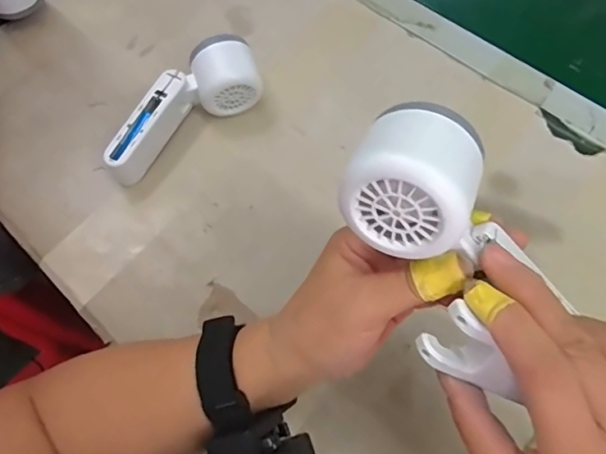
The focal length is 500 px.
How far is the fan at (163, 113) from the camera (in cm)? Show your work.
Endpoints: (103, 157), (254, 58)
Real size ≈ 16.3 cm
Size in pixels = √((254 - 103)² + (157 - 58)²) = 181 px
Distance from the camera = focal length × real size / size in pixels = 500 × 16.3 / 181 = 45.0 cm
